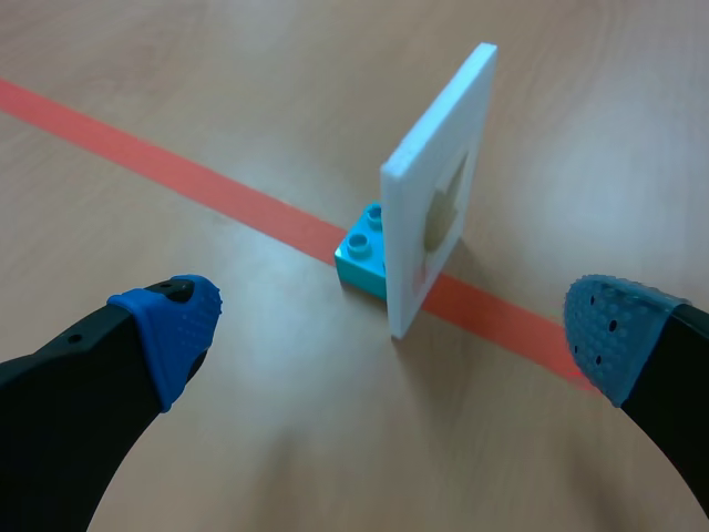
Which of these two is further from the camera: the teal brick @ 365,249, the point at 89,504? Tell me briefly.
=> The more distant is the teal brick @ 365,249.
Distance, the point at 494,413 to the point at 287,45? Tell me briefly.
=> Around 8.7 in.
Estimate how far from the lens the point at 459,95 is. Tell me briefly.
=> The point at 459,95 sits about 4.4 in away.
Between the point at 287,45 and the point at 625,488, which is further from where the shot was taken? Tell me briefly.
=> I think the point at 287,45.
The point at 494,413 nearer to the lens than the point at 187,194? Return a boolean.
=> true
